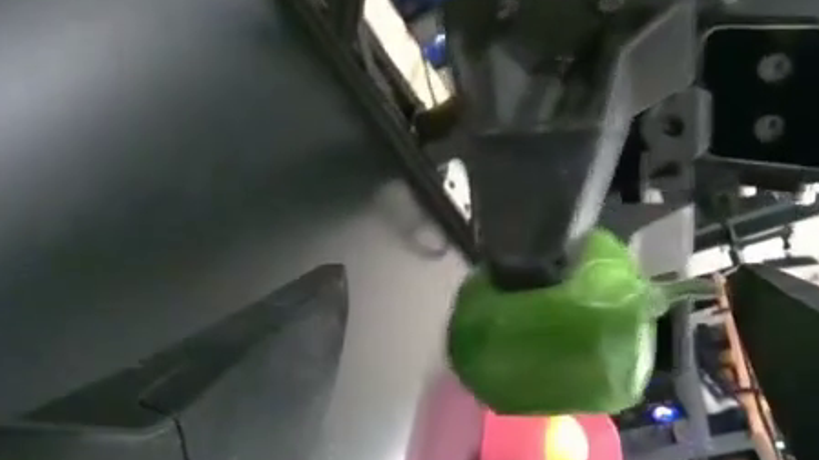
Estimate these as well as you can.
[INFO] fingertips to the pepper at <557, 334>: 2 cm
